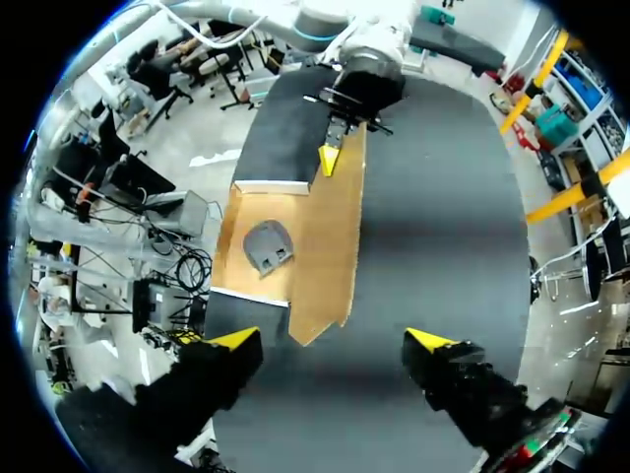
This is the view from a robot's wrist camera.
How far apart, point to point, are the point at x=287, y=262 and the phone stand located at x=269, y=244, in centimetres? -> 4.4
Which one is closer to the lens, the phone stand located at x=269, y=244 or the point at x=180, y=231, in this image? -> phone stand located at x=269, y=244
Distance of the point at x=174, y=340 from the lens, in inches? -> 39.9
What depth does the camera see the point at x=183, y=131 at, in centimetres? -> 144.3
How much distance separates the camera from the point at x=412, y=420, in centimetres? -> 27.9
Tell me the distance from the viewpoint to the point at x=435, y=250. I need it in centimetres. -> 33.8
